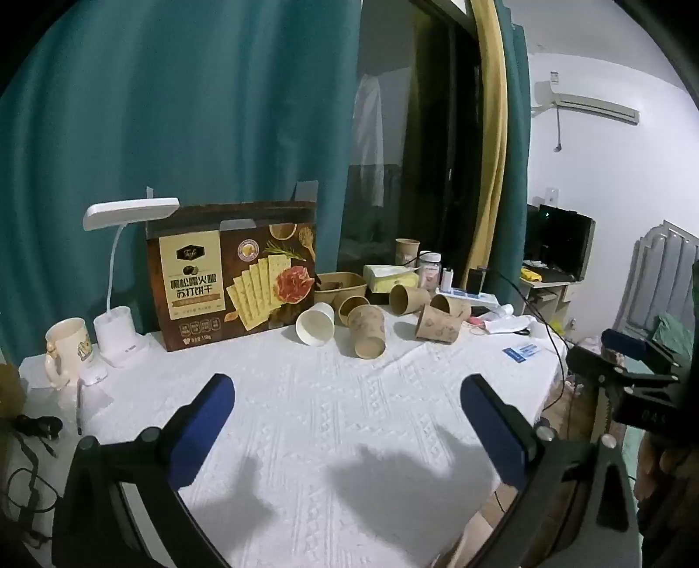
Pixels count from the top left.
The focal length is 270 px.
Input: Turn this picture through a full turn: is the cracker box at x=238, y=273 then on the left or right of it?
A) left
B) right
Output: A
Input: If something struck the cracker box at x=238, y=273 on its right as seen in the photo, would the cracker box at x=238, y=273 move toward the edge or the middle of the frame?
A) the edge
B) the middle
Output: A
